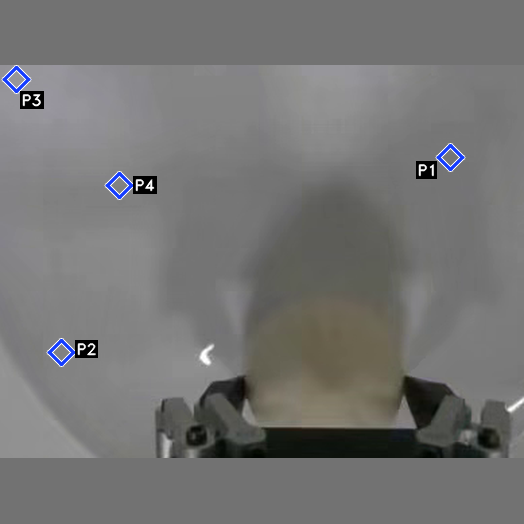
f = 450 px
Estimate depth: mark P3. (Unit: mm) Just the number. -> 217
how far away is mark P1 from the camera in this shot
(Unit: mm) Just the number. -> 228
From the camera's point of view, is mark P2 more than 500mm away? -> No.
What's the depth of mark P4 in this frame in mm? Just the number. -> 233
